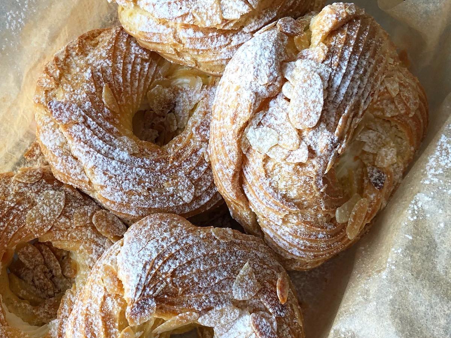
The real width of the sliced almond near [305, 98] is roughly 0.4 inches.
Measured end to end, the sliced almond near [305, 98] is approximately 0.7 inches.
